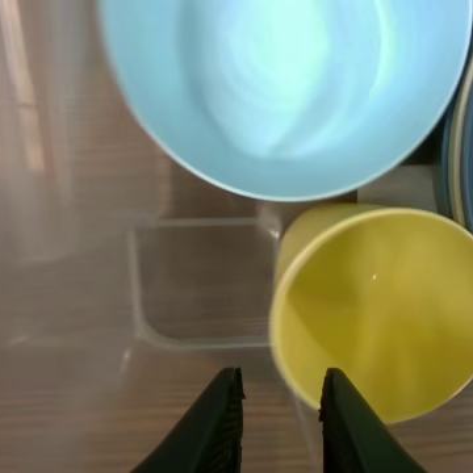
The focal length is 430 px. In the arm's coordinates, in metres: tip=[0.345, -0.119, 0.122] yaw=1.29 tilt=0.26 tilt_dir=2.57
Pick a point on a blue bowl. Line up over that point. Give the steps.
Blue bowl: at (289, 92)
Spot straight below the gripper: (265, 250)
Offset right in the image ≈ 0.009 m
Offset up in the image ≈ 0.076 m
Image right, in the arm's axes = (cos(yaw), sin(yaw)) = (cos(1.29), sin(1.29)) = (0.277, 0.961)
Image up, in the arm's axes = (-sin(yaw), cos(yaw)) = (-0.961, 0.277)
Move = offset right × image right + offset up × image up = 0.009 × (0.277, 0.961) + 0.076 × (-0.961, 0.277) = (-0.071, 0.030) m
Goal = tip + move = (0.345, -0.119) + (-0.071, 0.030) = (0.274, -0.089) m
Length of the move = √((-0.071)² + 0.030²) = 0.077 m
Already lined up (within 0.02 m)? 0.077 ≥ 0.02, so no
